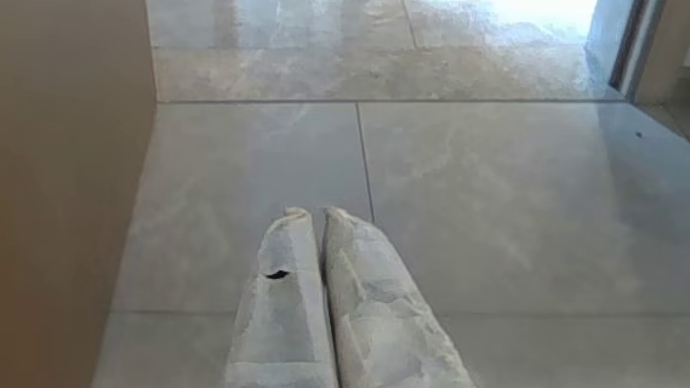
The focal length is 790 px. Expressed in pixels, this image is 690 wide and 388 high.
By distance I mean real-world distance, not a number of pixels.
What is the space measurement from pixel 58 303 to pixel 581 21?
1.532 metres

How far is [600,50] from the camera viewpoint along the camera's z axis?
177.4 cm

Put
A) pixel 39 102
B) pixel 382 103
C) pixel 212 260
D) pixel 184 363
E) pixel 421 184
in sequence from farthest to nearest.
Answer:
pixel 382 103
pixel 421 184
pixel 212 260
pixel 184 363
pixel 39 102

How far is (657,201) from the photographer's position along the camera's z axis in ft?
4.549

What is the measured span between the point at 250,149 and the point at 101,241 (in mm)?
466

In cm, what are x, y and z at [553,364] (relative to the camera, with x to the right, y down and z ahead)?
(27.1, 22.6, 106.5)

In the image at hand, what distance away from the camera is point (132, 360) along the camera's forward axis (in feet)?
3.346

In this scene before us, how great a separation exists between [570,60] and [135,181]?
1.007 meters

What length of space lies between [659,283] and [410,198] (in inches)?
15.67

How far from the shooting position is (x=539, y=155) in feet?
4.899

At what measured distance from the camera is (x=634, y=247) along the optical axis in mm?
1283

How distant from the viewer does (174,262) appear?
3.909 ft

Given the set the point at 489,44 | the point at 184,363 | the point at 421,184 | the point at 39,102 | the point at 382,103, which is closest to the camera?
the point at 39,102

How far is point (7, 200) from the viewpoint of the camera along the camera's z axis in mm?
689

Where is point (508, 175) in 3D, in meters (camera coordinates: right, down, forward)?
(0.279, -0.029, 1.436)

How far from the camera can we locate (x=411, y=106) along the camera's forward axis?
63.81 inches

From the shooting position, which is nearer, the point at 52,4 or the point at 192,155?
the point at 52,4

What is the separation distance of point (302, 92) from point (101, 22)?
608 mm

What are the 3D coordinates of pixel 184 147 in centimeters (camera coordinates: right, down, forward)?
(-29.8, -8.5, 145.7)

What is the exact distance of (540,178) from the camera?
1.426 m

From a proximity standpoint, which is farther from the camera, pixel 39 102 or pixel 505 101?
pixel 505 101

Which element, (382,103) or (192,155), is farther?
(382,103)

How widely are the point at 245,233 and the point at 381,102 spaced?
498mm
